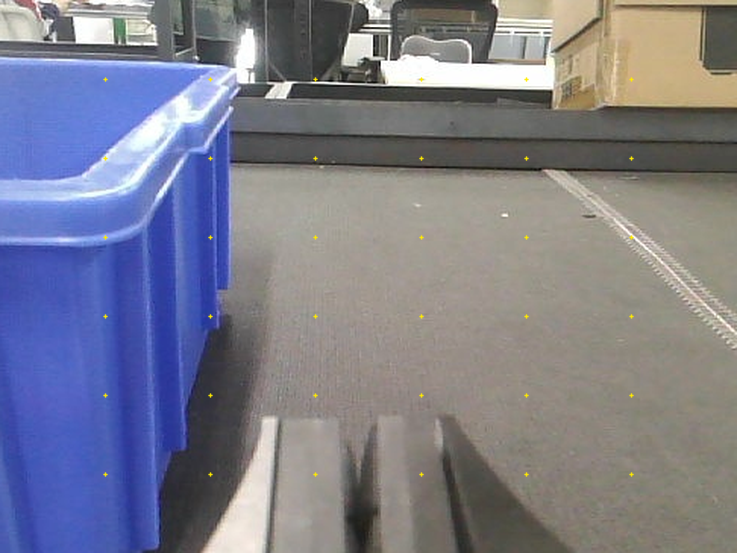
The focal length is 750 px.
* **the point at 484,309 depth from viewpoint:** 56.4 cm.
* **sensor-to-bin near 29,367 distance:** 22.5 cm.
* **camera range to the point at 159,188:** 24.7 cm.
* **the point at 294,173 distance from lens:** 90.1 cm.
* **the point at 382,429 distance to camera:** 10.6 cm.
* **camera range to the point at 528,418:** 42.5 cm.
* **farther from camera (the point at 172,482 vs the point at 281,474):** The point at 172,482.
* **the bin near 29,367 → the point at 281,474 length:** 15.8 cm.
